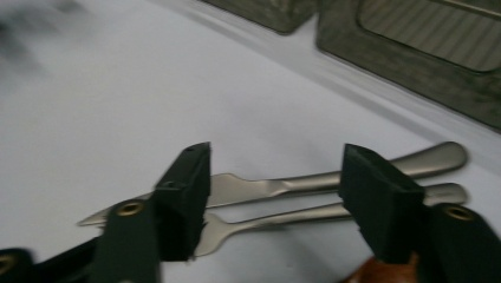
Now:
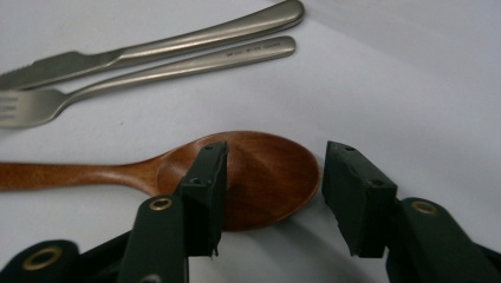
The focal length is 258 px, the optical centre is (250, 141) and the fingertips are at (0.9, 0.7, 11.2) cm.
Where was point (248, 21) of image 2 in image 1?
[412, 165]
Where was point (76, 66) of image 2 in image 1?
[236, 191]
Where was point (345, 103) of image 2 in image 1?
out of view
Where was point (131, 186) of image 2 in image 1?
out of view
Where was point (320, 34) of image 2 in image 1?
[489, 183]
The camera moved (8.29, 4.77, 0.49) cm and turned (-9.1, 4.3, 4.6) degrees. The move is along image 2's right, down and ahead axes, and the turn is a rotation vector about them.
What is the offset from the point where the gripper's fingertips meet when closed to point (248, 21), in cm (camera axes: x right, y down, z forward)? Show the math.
In image 1: (412, 165)
Lens distortion: small
With the camera's turn undone = (412, 165) rotated by (9.1, -4.3, -4.6) degrees = (386, 112)
Shift in x = 386 - 248 = 138 px
Pixels from centre = 386 - 250 = 136 px
Depth = (focal length * move right - pixels from centre * move ahead) / shift = (258 * 8.29 - 136 * 0.49) / 138 = (2138.82 - 66.64) / 138 = 2072.18 / 138 = 15.0 cm
Right of the camera = (x - centre x) * depth / focal length = (248 - 250) * 15.0 / 258 = -0.1 cm
Down from the camera = (y - centre y) * depth / focal length = (21 - 141) * 15.0 / 258 = -7.0 cm
Offset = (right, down, depth) - fingertips = (-0.1, -7.0, 15.0) - (0.9, 0.7, 11.2) = (-1.0, -7.7, 3.8) cm
Would closing now pinch that exact spot? no
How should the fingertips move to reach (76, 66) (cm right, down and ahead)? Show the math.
In image 1: (236, 191)
Lens distortion: small
With the camera's turn undone = (236, 191) rotated by (9.1, -4.3, -4.6) degrees = (219, 151)
Shift in x = 219 - 76 = 143 px
Pixels from centre = 219 - 250 = -31 px
Depth = (focal length * move right - pixels from centre * move ahead) / shift = (258 * 8.29 - (-31) * 0.49) / 143 = (2138.82 - (-15.19)) / 143 = 2154.01 / 143 = 15.1 cm
Right of the camera = (x - centre x) * depth / focal length = (76 - 250) * 15.1 / 258 = -10.2 cm
Down from the camera = (y - centre y) * depth / focal length = (66 - 141) * 15.1 / 258 = -4.4 cm
Offset = (right, down, depth) - fingertips = (-10.2, -4.4, 15.1) - (0.9, 0.7, 11.2) = (-11.1, -5.1, 3.9) cm
Would closing now pinch that exact spot? no
